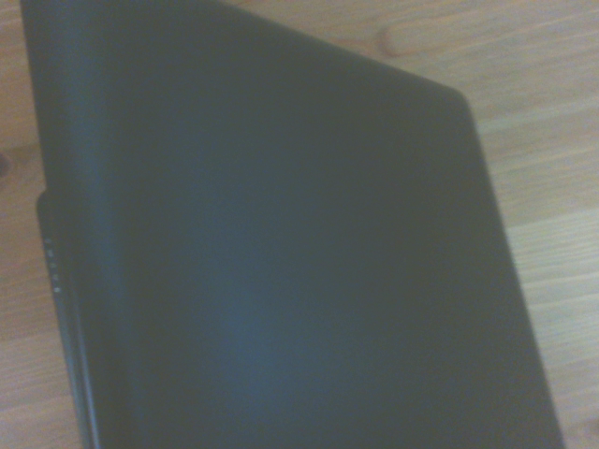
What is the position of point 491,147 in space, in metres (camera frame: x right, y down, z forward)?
(0.095, -0.041, 0.278)

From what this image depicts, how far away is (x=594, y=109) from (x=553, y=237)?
0.066 meters

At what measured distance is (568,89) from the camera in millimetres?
279

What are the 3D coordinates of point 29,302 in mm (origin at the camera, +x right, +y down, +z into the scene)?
(-131, 35, 280)

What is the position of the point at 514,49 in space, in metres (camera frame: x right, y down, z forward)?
(0.107, -0.090, 0.282)

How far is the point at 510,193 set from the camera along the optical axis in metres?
0.275

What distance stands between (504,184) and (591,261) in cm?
5.4

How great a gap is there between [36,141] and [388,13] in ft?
0.622

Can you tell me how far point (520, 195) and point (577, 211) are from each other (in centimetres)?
2.7

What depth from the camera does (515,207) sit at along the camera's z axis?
0.275 metres

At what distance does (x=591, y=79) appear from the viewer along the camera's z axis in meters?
0.279

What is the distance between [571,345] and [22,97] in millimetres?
296

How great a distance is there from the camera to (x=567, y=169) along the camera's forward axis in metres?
0.275

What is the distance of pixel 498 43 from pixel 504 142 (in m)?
0.050

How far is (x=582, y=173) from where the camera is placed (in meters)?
0.275

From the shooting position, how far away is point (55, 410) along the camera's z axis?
27.4 cm

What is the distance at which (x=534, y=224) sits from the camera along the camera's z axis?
0.898 feet

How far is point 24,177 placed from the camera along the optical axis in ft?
0.942
